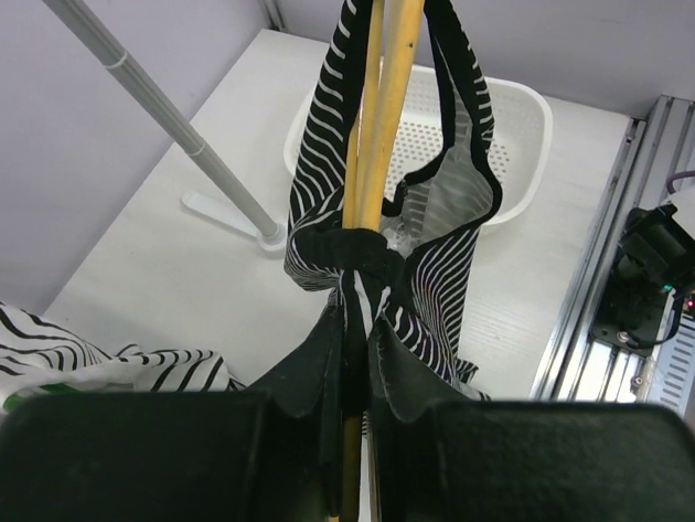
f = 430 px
The spot at pixel (41, 359) — depth (cm)? Leave out the unit. -> 22.8
From the camera, how far is the spot at pixel (222, 255) (cm)? Leave out the unit. -> 67.9
The spot at pixel (570, 352) and the spot at pixel (301, 16): which of them is farther from the lens? -> spot at pixel (301, 16)
Guess how far the spot at pixel (615, 19) is from the lens. [cm] Leave out the unit. -> 58.7
